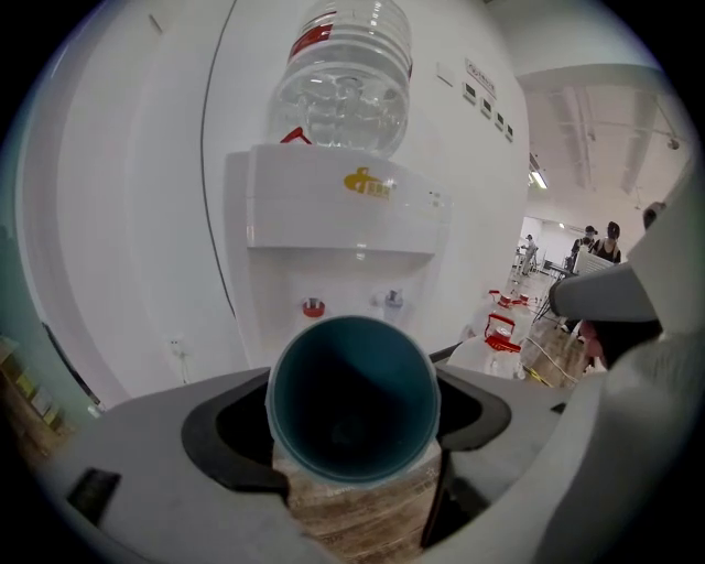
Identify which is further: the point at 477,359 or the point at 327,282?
the point at 477,359

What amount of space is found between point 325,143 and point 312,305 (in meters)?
0.238

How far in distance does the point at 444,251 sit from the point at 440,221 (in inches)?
2.07

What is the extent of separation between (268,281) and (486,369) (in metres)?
0.630

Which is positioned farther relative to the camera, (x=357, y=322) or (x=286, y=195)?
(x=286, y=195)

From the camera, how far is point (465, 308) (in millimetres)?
880

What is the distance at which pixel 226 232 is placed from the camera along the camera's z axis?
0.138 meters

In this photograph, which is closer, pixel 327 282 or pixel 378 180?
pixel 378 180

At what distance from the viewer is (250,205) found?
136mm

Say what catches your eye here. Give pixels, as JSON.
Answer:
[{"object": "clear bottle", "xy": [347, 83]}, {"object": "teal cup", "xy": [353, 398]}, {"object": "white water dispenser", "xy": [347, 237]}, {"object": "hall", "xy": [600, 237]}]

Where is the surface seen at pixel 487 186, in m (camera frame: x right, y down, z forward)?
(0.656, -0.470, 0.620)

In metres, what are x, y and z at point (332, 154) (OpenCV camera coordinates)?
(-0.022, -0.128, 0.142)

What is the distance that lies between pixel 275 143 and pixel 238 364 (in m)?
0.654

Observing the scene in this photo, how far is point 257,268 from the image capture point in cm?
16.5

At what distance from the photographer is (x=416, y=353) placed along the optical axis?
0.078 m

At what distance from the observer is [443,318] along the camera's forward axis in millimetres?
821

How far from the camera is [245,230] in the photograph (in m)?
0.143

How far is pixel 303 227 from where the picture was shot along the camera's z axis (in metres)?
0.160
